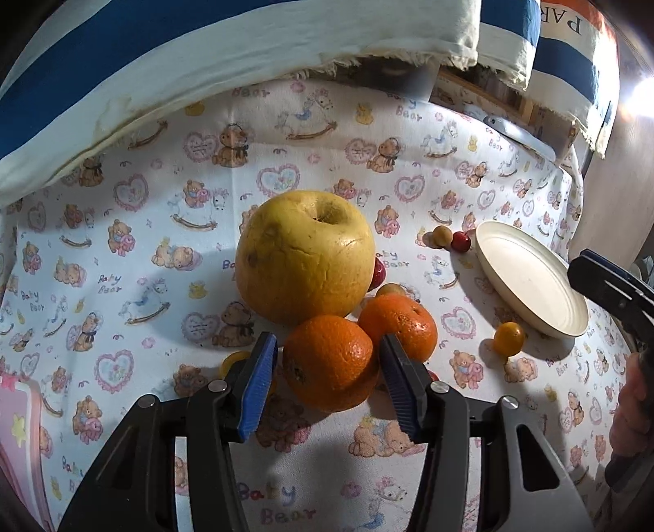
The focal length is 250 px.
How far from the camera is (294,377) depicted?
0.356 feet

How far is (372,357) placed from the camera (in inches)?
4.37

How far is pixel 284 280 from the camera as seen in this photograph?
0.12 m

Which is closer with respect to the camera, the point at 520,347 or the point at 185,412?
the point at 185,412

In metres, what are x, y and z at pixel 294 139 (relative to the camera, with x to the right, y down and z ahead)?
(-0.025, -0.104, 0.175)

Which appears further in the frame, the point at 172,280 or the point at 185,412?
the point at 172,280

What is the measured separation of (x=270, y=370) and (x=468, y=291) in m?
0.20

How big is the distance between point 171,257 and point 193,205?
0.05 metres

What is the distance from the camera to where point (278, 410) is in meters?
0.12

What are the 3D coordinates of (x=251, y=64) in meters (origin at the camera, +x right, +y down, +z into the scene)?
(-0.035, -0.098, 0.084)

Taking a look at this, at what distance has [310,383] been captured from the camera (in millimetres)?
103

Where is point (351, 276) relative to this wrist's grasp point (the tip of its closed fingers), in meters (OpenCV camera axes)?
(0.014, -0.033, 0.001)

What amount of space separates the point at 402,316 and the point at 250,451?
110 mm

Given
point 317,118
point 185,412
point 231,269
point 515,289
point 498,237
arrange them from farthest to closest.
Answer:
point 498,237 → point 515,289 → point 231,269 → point 317,118 → point 185,412

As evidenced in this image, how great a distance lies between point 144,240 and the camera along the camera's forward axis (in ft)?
0.59

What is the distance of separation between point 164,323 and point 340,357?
0.423 ft

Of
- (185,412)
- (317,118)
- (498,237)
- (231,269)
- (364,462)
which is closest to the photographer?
(185,412)

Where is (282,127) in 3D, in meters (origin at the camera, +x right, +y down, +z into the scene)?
(-0.033, -0.110, 0.164)

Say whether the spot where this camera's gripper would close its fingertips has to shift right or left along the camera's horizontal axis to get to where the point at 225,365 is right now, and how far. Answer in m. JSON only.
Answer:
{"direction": "left", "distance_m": 0.051}

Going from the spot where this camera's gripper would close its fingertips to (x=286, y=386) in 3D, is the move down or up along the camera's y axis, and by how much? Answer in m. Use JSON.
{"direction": "down", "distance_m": 0.030}

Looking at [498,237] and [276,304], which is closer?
[276,304]

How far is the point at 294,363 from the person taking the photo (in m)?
0.11

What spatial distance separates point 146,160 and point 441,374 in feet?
0.89

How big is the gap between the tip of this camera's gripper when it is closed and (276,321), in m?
0.03

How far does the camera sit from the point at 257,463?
0.10m

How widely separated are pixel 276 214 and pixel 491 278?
20.7cm

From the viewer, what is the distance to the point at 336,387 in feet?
0.33
